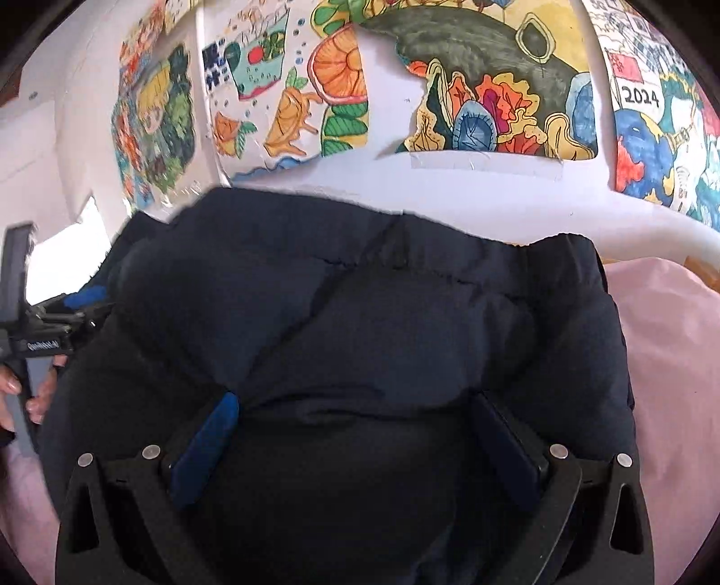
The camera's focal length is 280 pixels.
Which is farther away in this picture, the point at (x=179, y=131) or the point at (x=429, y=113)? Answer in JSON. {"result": "point at (x=179, y=131)"}
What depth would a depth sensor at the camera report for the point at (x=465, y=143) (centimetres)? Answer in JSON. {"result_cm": 24.2}
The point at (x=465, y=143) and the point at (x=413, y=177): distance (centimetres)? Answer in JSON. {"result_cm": 7.7}
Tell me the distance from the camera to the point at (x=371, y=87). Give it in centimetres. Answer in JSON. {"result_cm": 24.0}
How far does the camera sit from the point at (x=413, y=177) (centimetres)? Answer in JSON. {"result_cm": 29.1}
